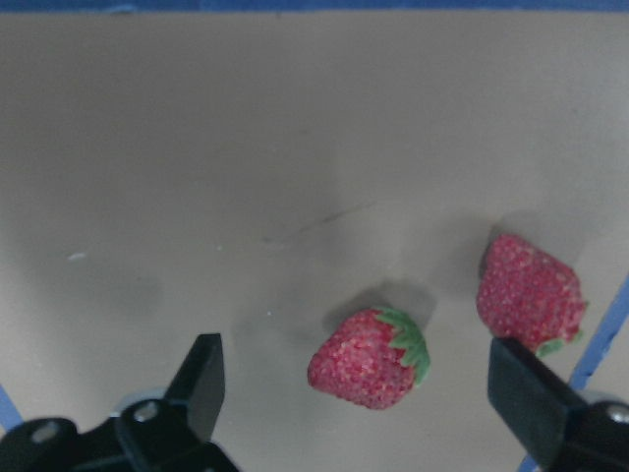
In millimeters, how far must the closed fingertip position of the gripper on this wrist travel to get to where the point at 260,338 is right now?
34

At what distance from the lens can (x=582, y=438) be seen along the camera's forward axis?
90mm

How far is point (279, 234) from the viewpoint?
0.138m

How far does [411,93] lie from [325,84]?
0.071ft

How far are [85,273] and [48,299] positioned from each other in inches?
0.70

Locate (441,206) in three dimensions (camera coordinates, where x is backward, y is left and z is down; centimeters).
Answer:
(-13.6, -3.5, -0.8)

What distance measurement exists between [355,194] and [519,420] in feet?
0.248

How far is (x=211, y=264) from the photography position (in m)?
0.143

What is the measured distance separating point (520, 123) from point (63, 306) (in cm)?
14.9

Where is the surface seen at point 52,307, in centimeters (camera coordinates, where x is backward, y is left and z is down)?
(-14.9, 8.8, 2.4)

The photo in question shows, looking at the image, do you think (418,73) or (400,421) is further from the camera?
(400,421)

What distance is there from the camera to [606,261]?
0.154 metres

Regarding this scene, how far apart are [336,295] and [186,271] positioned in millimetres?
50

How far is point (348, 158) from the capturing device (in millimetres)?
124

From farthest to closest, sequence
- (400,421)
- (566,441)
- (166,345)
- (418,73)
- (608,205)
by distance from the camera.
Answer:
(400,421), (166,345), (608,205), (418,73), (566,441)

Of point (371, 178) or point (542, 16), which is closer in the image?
point (542, 16)

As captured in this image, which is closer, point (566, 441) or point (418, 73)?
point (566, 441)

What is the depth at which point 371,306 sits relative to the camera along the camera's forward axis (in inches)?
6.27

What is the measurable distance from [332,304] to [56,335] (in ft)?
0.311

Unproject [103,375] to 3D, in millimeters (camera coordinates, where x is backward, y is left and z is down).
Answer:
(-170, 81, 52)

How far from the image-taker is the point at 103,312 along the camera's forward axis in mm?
152

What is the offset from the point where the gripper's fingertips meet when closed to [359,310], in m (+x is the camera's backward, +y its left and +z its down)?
(-0.001, -0.001, -0.012)

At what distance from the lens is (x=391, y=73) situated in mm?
111

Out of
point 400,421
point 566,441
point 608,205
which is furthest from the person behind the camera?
point 400,421

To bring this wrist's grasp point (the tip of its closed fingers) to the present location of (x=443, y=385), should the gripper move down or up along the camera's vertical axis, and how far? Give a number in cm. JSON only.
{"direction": "down", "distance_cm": 2.4}

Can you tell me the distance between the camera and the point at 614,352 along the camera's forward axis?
0.611ft

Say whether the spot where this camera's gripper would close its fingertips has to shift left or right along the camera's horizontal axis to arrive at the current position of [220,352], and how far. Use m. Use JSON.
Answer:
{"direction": "left", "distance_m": 0.043}
